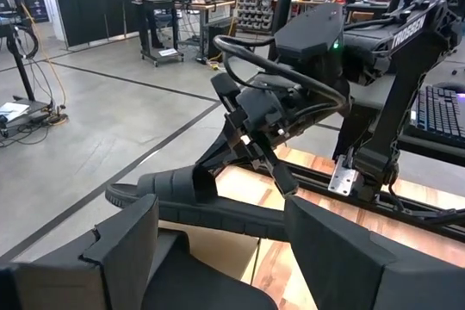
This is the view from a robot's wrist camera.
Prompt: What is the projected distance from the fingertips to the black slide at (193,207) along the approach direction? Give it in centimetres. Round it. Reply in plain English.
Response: Along the gripper's pointing direction, the black slide at (193,207) lies ahead of the fingertips by 22 cm.

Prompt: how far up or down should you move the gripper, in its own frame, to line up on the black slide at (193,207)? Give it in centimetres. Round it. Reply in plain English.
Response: The tool-frame vertical offset from the gripper line to the black slide at (193,207) comes out to 13 cm down.

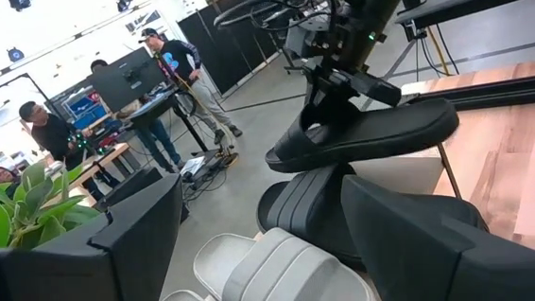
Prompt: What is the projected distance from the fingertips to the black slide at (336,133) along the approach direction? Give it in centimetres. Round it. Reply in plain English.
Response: Along the gripper's pointing direction, the black slide at (336,133) lies ahead of the fingertips by 26 cm.

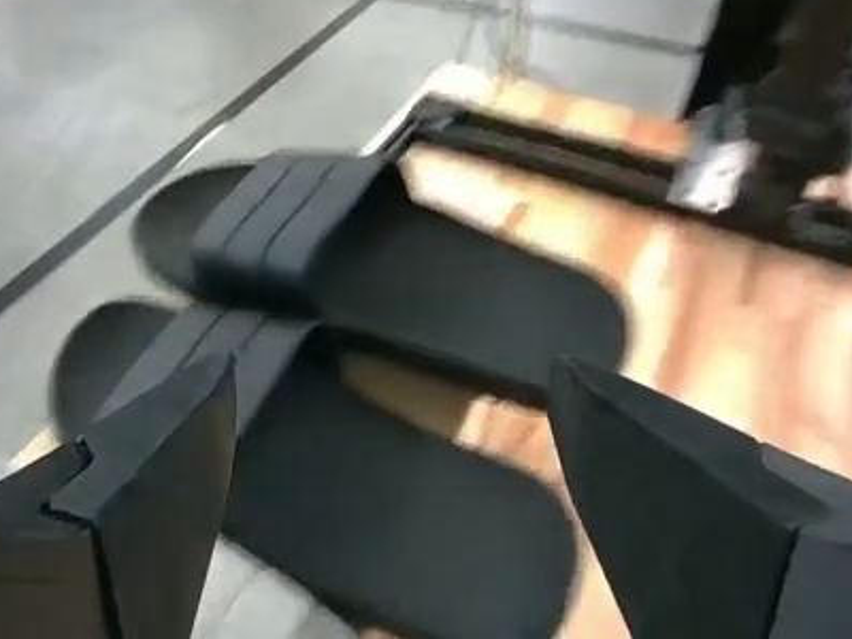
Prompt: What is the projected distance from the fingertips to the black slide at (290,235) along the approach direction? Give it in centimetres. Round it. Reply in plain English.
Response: Along the gripper's pointing direction, the black slide at (290,235) lies ahead of the fingertips by 23 cm.

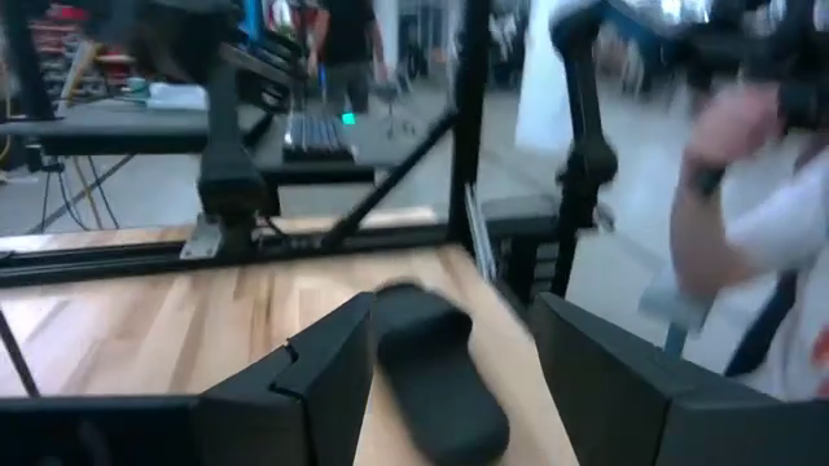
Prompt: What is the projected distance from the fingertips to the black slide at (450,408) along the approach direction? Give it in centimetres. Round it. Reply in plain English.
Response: Along the gripper's pointing direction, the black slide at (450,408) lies ahead of the fingertips by 21 cm.

